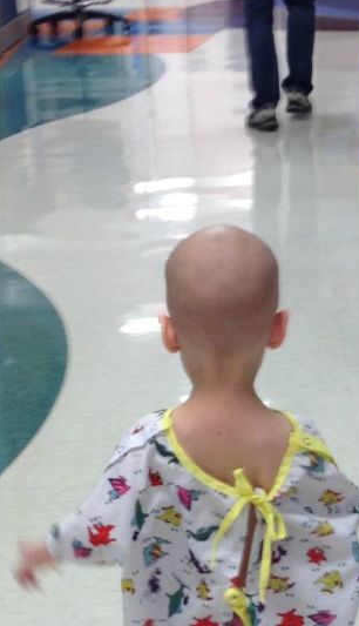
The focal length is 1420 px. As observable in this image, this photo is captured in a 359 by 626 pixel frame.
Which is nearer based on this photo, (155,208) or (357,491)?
(357,491)

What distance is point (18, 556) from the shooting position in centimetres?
265

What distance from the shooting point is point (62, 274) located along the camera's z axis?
4468mm

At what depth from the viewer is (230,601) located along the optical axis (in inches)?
59.4

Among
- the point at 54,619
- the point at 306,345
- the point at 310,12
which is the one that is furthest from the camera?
the point at 310,12

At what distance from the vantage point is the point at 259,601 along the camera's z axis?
4.96 ft

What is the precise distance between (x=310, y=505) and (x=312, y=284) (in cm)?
271

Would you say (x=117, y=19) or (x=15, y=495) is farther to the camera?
(x=117, y=19)

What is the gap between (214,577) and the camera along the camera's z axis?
152 centimetres

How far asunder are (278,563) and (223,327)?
0.26 m

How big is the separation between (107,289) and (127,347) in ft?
1.79

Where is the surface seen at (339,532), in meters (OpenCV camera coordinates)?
(0.17, 0.24, 1.51)

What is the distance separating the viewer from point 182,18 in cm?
1062

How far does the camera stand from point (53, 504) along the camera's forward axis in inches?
112

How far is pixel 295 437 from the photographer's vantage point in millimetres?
1502

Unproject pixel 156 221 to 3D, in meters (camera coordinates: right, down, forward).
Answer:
(-0.08, -0.32, 5.08)

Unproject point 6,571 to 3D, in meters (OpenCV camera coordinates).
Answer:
(-0.32, 0.47, 2.60)

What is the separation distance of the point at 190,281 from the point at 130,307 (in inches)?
105

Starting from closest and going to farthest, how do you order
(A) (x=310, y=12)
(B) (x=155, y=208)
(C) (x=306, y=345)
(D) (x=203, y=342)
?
1. (D) (x=203, y=342)
2. (C) (x=306, y=345)
3. (B) (x=155, y=208)
4. (A) (x=310, y=12)

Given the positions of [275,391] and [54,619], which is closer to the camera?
[54,619]

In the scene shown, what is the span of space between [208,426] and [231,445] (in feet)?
0.10

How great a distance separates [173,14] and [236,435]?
964cm

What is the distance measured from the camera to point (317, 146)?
6087mm
